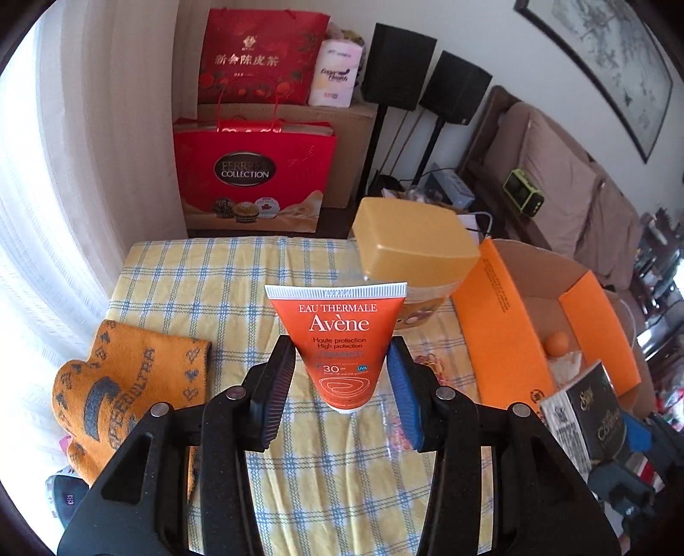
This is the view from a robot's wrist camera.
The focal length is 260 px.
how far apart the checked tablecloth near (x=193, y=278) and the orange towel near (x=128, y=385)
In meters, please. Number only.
0.134
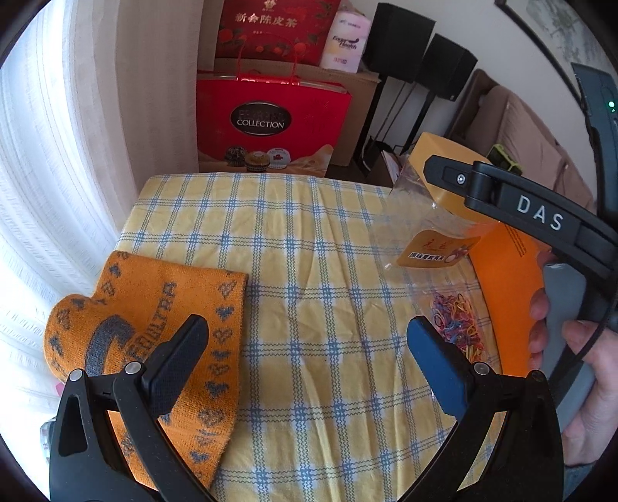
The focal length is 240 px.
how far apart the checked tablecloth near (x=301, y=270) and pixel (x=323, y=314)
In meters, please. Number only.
0.042
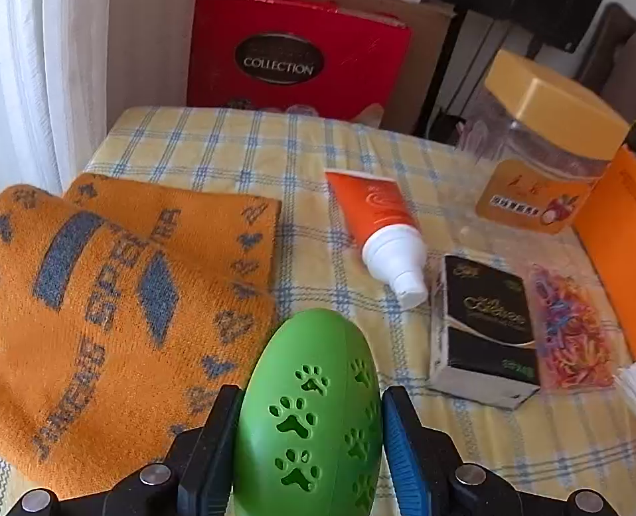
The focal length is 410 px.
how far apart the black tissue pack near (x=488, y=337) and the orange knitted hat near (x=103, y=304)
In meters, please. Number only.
0.164
